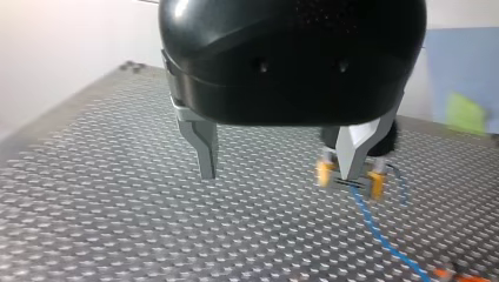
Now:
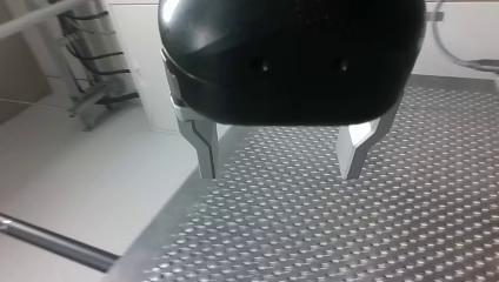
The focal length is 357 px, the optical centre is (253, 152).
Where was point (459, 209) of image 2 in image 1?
[262, 222]
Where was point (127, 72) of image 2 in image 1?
out of view
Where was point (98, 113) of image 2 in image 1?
out of view
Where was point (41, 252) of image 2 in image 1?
out of view
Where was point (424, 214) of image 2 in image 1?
[225, 226]
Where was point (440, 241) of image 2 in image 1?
[233, 256]
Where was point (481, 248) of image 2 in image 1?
[272, 263]
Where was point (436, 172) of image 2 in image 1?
[250, 182]
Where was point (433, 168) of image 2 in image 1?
[249, 178]
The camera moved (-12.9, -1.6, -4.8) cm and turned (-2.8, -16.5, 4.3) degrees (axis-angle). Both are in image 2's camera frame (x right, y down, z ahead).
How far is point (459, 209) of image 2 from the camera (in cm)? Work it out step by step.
Match in image 1: (262, 222)
Lens distortion: small
Without the rotation = (262, 222) rotated by (2.8, 16.5, -4.3) degrees = (373, 202)
Disparity in x = 373 - 459 = -86 px
Pixels from centre = 373 - 253 = 120 px
Depth = (focal length * move right - pixels from centre * move ahead) / disparity = (357 * (-12.9) - 120 * (-4.8)) / (-86) = (-4605.3 - (-576)) / (-86) = -4029.3 / (-86) = 46.9 cm
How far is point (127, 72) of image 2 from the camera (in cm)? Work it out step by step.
Match in image 1: out of view, so can't triangulate
Depth by eye ≈ 211.2 cm
